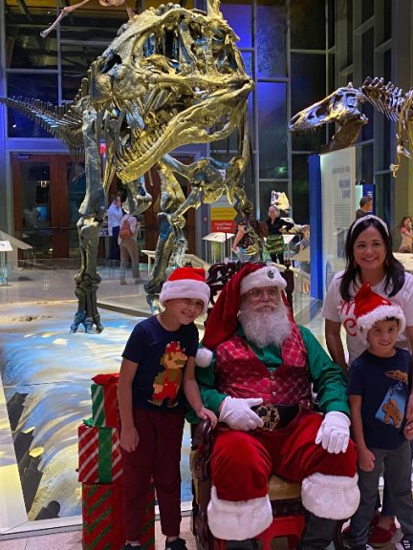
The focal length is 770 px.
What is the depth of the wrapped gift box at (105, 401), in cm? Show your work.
Edge pixels: (105, 373), (106, 427)
True size ~ 22.5 cm
Size in pixels = sqrt((106 - 105)**2 + (427 - 373)**2) = 54 px
Depth = focal length * true size / size in pixels = 770 * 22.5 / 54 = 320.8 cm
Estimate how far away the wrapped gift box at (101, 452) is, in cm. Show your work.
Edge pixels: (84, 422), (84, 483)
True size ~ 25.6 cm
Size in pixels = 483 - 422 = 61 px
Depth = focal length * true size / size in pixels = 770 * 25.6 / 61 = 323.1 cm
